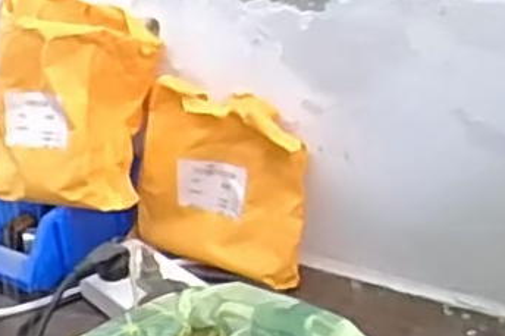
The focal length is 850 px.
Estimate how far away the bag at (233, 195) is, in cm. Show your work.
Opposite edges: (250, 94), (250, 280)
Physical size ≈ 17.2 cm
Apparent size = 280 − 94 = 186 px
Distance = focal length × physical size ÷ apparent size = 850 × 17.2 ÷ 186 = 78.6 cm
